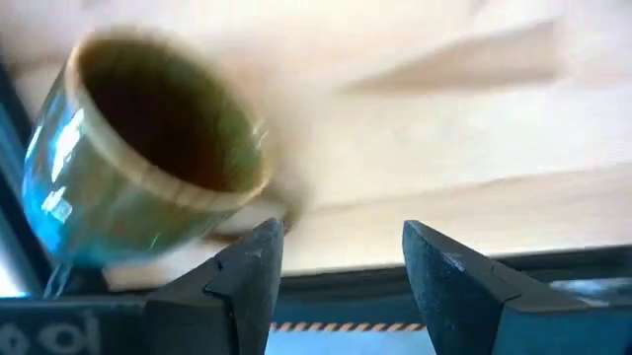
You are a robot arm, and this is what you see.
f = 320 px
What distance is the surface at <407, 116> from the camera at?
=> 188 millimeters.
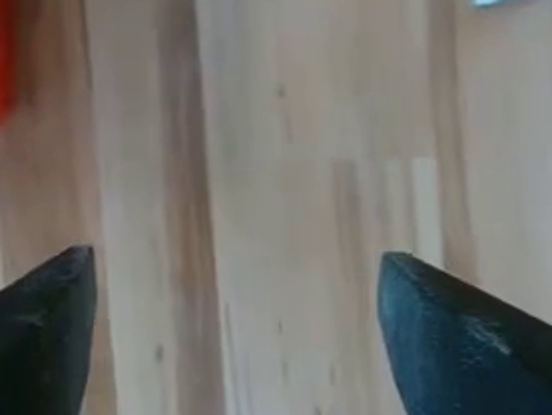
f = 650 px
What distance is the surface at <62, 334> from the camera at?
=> 88 millimeters.
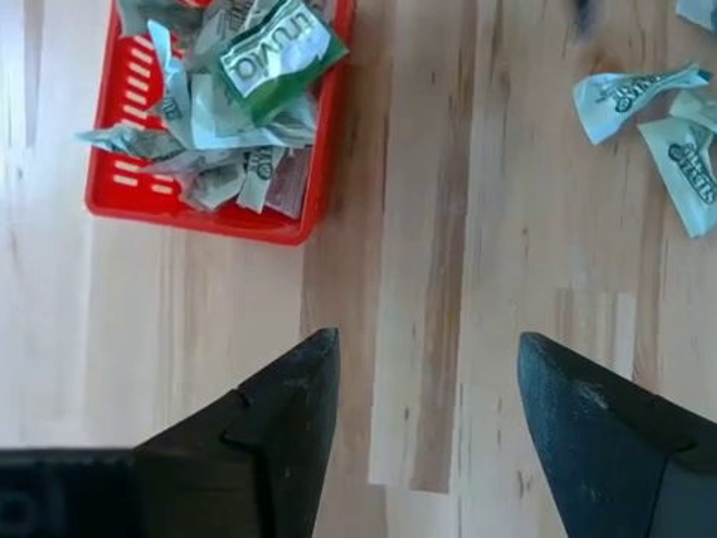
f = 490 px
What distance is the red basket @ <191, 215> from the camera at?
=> 246 millimeters.
